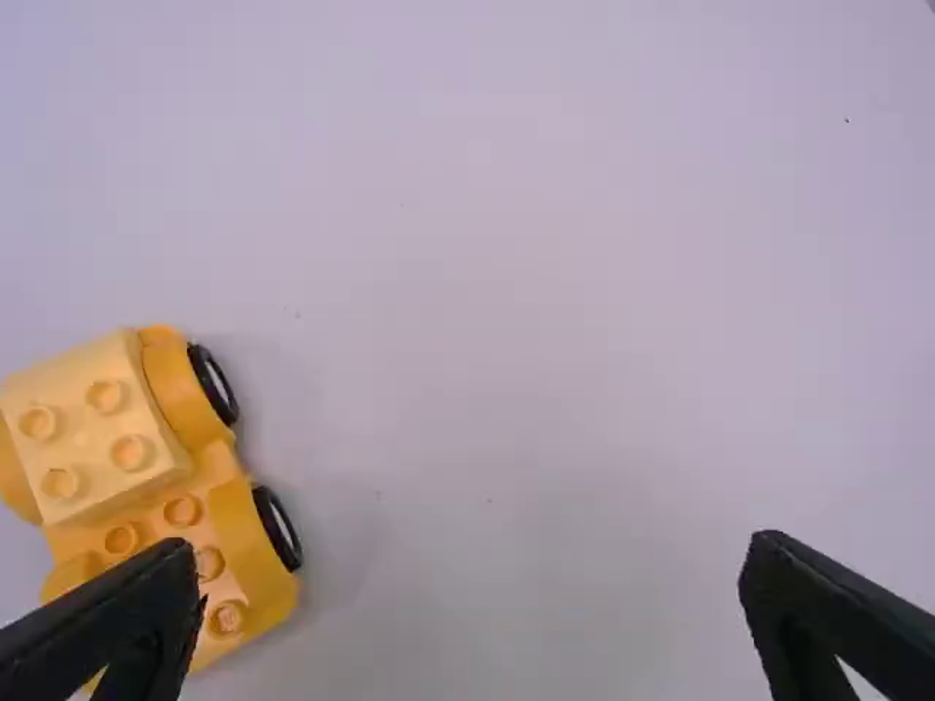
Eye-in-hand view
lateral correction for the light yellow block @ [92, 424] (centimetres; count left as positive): 10
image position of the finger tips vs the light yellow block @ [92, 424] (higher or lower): lower
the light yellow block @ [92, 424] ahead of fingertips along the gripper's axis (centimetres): 5
